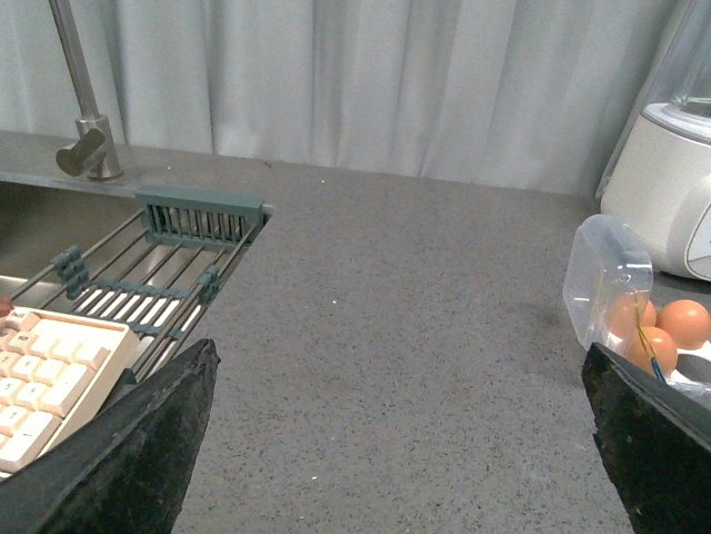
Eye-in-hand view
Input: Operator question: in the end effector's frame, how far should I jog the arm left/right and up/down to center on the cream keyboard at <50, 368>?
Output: 0.226 metres left; 0.148 metres down
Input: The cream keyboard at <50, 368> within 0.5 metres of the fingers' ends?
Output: yes
